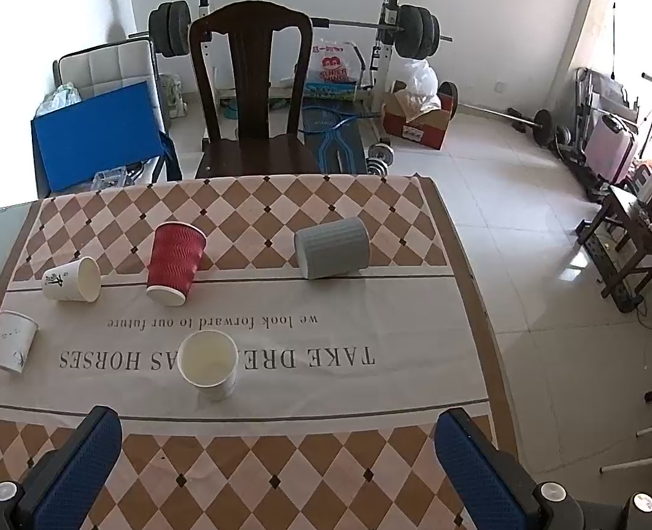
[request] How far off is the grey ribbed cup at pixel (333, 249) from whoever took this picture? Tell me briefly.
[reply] The camera is separated from the grey ribbed cup at pixel (333, 249) by 563 millimetres.
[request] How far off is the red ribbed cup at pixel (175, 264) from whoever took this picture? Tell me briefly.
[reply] The camera is separated from the red ribbed cup at pixel (175, 264) by 524 millimetres.
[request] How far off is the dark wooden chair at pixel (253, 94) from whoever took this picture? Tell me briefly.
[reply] The camera is separated from the dark wooden chair at pixel (253, 94) by 1260 millimetres.
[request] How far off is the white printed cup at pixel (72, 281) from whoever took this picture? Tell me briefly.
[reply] The camera is separated from the white printed cup at pixel (72, 281) by 490 millimetres.
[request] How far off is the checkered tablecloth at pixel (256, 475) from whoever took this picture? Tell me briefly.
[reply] The camera is separated from the checkered tablecloth at pixel (256, 475) by 418 millimetres.
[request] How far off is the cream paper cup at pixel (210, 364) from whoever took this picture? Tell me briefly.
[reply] The camera is separated from the cream paper cup at pixel (210, 364) by 439 millimetres.
